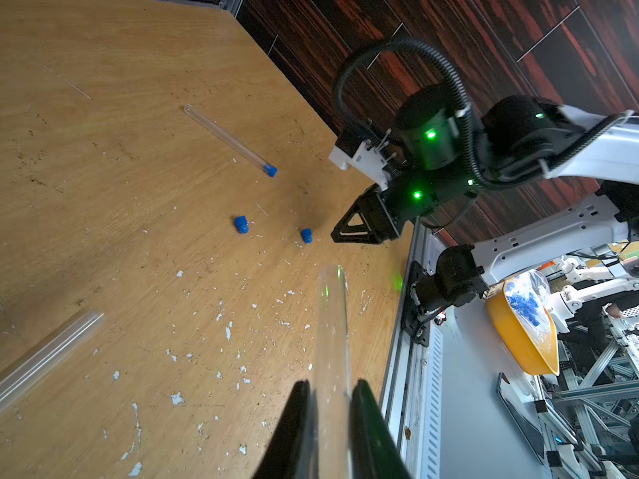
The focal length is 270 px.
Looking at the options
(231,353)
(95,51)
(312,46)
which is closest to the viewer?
(231,353)

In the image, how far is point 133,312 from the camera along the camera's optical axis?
259 millimetres

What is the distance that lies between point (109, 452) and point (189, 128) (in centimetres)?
37.2

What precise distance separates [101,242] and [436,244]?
75.9 cm

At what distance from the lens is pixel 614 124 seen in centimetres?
26.3

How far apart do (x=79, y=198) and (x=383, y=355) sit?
441 millimetres

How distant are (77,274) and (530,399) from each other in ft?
3.156

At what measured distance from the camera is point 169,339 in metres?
0.266

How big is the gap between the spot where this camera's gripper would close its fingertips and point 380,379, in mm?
364

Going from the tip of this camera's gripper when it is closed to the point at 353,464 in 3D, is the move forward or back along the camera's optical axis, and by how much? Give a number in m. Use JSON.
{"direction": "back", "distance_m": 0.026}

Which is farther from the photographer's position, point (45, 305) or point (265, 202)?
point (265, 202)

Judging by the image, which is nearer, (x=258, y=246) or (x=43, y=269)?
(x=43, y=269)

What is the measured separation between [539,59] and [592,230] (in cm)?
37.1

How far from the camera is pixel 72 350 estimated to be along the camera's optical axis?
222 mm

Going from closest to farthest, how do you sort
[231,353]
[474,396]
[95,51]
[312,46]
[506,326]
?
1. [231,353]
2. [95,51]
3. [474,396]
4. [312,46]
5. [506,326]

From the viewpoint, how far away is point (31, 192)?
0.837 ft

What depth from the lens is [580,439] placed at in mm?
679

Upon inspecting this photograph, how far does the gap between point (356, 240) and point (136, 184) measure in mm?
286

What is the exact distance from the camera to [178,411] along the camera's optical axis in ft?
0.804

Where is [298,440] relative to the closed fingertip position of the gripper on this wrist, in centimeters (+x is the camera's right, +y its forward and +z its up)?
(-0.8, -2.9, 0.5)

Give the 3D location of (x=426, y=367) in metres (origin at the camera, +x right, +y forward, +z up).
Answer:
(0.198, 0.490, -0.222)

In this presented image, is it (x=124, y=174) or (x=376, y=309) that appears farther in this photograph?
(x=376, y=309)

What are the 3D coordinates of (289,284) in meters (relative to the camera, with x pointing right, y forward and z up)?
(-0.042, 0.392, -0.062)

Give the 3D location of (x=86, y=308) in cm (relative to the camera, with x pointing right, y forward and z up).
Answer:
(-20.3, 24.0, -5.6)

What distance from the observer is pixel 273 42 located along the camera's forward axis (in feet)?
2.317

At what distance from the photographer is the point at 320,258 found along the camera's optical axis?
1.505 feet

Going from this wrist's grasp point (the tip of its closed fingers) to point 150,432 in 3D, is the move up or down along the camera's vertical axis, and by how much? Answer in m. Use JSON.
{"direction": "down", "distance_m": 0.100}
